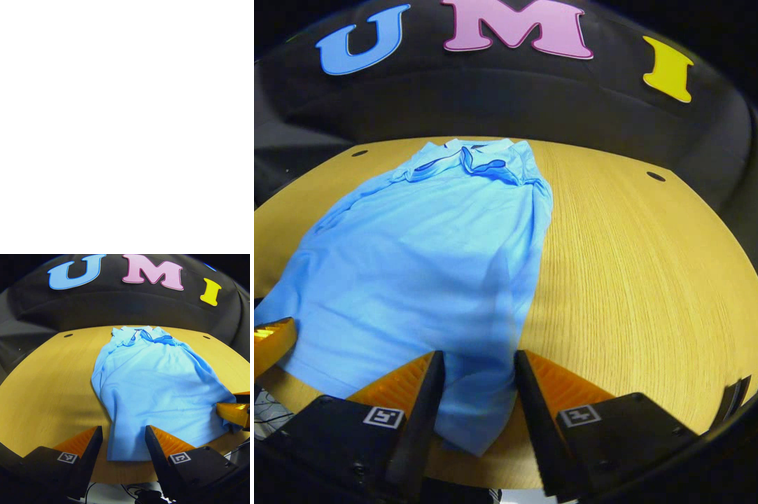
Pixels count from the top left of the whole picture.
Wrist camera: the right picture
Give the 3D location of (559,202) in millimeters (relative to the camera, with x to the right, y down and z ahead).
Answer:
(80, -82, 318)

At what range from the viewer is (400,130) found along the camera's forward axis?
0.561m

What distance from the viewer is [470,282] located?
189 mm

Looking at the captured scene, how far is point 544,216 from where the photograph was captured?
0.270 meters

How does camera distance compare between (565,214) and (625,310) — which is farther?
(565,214)

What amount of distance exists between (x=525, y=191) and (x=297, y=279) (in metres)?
0.324

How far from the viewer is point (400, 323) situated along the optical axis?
15.3cm

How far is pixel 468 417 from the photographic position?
103mm

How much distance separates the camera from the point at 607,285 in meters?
0.203

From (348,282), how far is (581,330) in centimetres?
21.7

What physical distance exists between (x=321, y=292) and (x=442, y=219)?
0.164 metres

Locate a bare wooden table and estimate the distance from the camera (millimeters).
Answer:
(644,280), 211 millimeters

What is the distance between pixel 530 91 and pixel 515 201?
0.424 meters

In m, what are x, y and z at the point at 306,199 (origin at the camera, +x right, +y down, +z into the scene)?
(-0.407, -0.130, 0.317)

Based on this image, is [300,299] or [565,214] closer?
[300,299]

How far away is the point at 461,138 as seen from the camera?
0.581m

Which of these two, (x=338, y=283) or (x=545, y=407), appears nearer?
(x=545, y=407)

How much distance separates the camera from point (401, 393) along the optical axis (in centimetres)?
7.8
